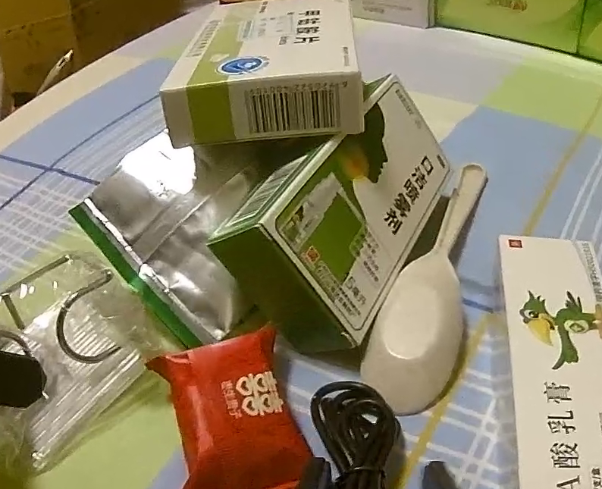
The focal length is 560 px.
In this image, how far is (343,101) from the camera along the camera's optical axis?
0.630 feet

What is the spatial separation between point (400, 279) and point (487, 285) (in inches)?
1.67

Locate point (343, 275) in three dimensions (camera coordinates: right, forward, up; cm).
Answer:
(1.4, 18.9, -1.0)

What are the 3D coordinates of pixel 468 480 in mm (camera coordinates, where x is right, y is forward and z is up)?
(50, 155, -70)

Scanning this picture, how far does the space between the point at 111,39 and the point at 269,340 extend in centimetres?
111.1

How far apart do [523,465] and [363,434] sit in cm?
4.3

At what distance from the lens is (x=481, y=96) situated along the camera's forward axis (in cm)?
35.8

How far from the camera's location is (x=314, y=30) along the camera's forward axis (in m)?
0.225

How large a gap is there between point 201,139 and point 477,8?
1.141 feet

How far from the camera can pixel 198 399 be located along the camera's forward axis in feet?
0.529

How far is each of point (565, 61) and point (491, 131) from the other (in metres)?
0.159

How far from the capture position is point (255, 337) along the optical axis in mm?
180

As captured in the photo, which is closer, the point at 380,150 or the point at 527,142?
the point at 380,150

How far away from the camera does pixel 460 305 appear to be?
0.197 meters

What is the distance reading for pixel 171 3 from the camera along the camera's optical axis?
127.7 centimetres

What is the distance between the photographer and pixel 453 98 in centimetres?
35.6

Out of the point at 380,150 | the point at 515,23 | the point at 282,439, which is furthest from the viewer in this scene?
the point at 515,23

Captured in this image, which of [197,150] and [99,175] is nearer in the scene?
[197,150]

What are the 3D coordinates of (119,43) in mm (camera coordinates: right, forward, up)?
(-397, 1141, 443)

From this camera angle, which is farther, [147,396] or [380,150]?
[380,150]

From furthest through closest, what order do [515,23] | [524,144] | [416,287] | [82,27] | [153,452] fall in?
[82,27]
[515,23]
[524,144]
[416,287]
[153,452]

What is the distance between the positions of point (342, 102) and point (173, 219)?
7.6 cm

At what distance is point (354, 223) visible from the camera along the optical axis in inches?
7.80
